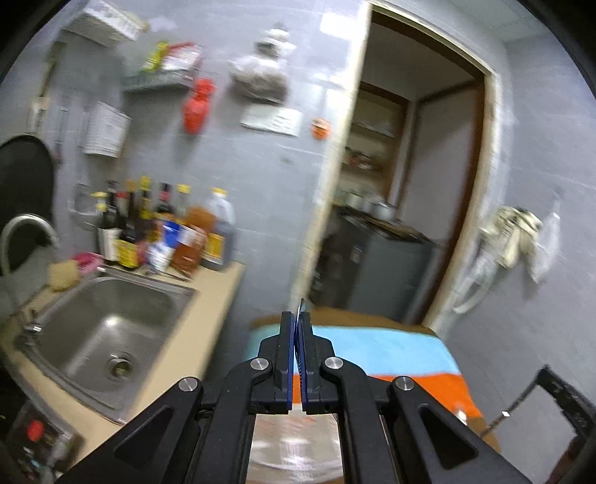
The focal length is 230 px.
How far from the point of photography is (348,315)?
605 millimetres

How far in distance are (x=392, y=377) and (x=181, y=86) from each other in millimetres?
994

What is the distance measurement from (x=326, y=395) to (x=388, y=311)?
4.868 feet

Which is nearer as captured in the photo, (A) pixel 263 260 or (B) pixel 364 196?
(A) pixel 263 260

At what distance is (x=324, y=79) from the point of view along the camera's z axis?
0.581 m

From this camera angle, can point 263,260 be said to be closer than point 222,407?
No

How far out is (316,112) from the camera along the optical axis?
0.627m

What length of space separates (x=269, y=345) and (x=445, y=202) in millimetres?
1551

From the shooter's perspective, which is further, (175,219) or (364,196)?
(364,196)

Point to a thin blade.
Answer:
(301, 305)

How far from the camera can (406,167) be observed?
1.766 m

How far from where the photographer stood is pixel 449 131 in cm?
114.6

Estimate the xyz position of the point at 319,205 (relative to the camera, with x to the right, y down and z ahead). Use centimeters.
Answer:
(8.4, -17.9, 75.0)

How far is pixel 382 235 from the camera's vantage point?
122.1 centimetres

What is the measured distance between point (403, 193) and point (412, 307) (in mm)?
1007

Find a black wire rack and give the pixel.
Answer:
(570, 400)

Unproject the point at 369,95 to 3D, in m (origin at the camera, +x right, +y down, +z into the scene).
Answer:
(0.690, -1.518, 1.641)

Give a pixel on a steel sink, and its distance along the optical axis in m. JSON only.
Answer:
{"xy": [107, 327], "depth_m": 0.499}

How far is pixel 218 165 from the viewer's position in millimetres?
678

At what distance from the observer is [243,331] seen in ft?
3.017
